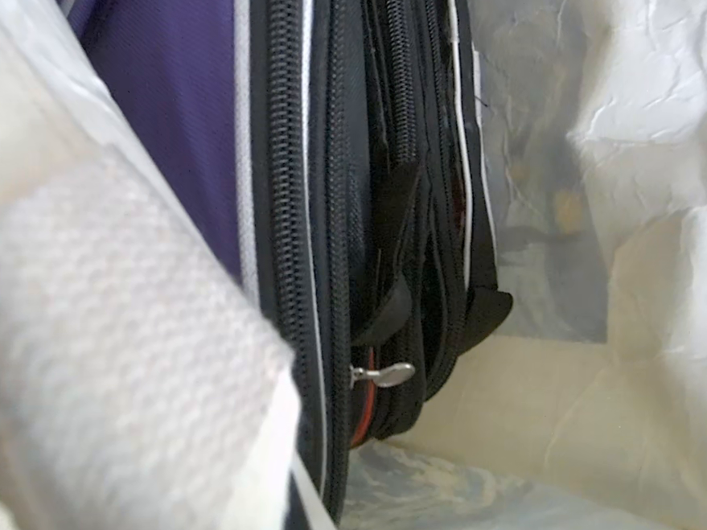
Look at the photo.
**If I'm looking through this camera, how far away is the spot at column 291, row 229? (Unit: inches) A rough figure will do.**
5 inches

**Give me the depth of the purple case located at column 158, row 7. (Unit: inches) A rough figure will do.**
5 inches

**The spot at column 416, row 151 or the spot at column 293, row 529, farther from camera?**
The spot at column 416, row 151

